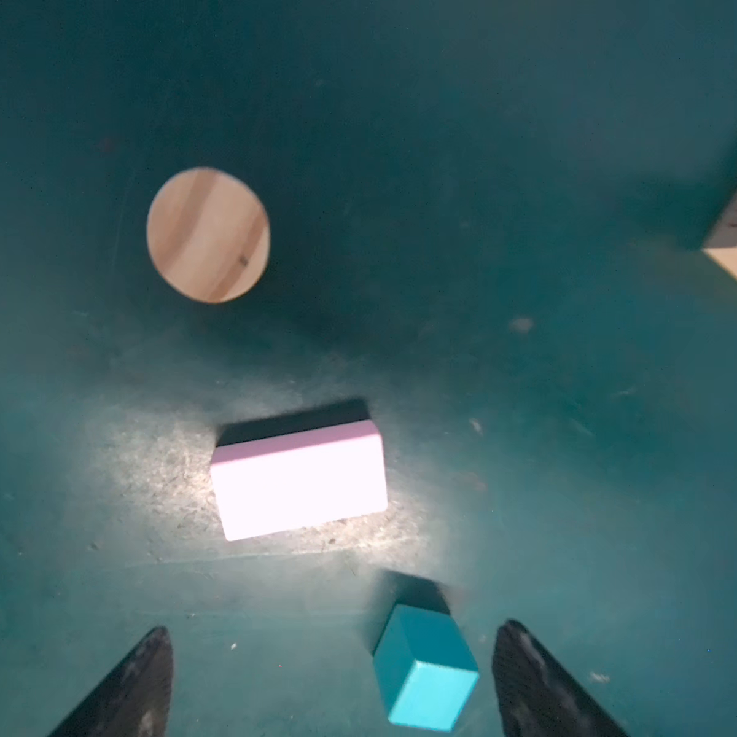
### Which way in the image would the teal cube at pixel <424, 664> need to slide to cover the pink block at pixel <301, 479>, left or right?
left

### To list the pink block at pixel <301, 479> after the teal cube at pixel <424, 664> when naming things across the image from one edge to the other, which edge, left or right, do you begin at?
right

